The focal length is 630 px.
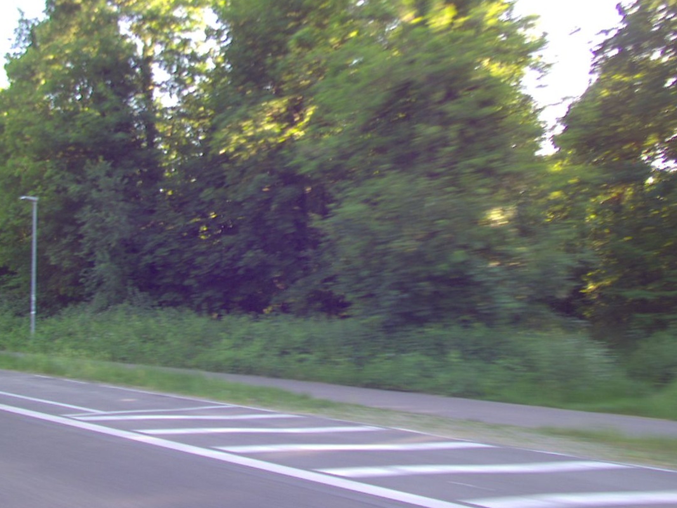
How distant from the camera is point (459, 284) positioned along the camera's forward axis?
50.7 feet

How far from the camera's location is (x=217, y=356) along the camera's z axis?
15534 mm

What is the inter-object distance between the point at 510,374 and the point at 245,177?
587 inches

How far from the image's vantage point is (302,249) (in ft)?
80.6

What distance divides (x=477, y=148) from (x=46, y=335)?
51.0 ft

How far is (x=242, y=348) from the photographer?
15.5 meters

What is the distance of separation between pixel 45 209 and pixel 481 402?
18.7m

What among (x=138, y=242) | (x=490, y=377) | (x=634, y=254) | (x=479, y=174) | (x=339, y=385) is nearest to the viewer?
(x=490, y=377)

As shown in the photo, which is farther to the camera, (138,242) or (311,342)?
(138,242)

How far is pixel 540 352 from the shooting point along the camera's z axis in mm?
12791

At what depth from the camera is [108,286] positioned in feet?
85.7

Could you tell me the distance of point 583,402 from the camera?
11.8 m

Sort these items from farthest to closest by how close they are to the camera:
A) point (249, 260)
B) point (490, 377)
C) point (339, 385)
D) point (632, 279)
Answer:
point (632, 279), point (249, 260), point (339, 385), point (490, 377)

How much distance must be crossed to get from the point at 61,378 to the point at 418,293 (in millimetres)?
7858

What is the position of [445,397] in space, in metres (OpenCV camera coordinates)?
(1.93, 2.56, 11.79)

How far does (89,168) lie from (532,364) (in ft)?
71.4

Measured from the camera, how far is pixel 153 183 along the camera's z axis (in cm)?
2934

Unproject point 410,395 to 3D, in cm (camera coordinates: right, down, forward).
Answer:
(133, 260, 1208)

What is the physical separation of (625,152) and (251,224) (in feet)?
66.9

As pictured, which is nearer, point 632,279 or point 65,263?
point 65,263

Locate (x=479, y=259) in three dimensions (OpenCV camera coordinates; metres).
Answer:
(3.10, 0.13, 14.58)

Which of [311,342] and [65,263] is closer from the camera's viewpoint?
[311,342]

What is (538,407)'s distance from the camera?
11026 millimetres
